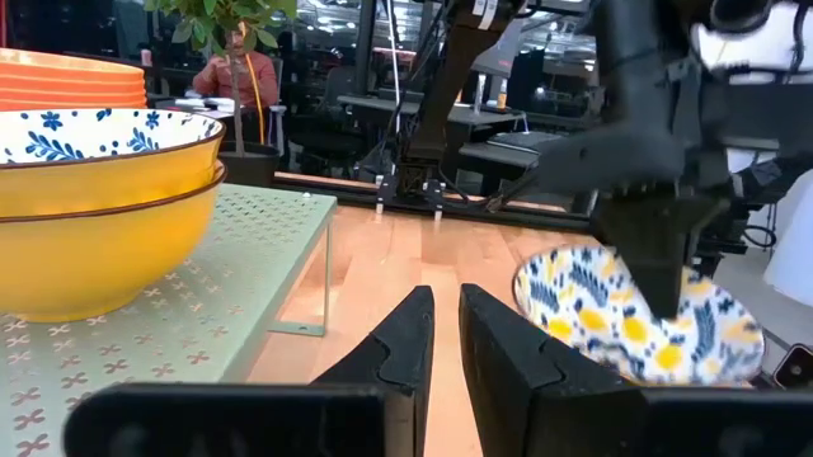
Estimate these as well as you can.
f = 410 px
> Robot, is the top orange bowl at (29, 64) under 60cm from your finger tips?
Yes
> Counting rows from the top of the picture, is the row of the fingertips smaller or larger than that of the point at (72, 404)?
Smaller
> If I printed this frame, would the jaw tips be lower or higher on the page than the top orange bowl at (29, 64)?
Lower
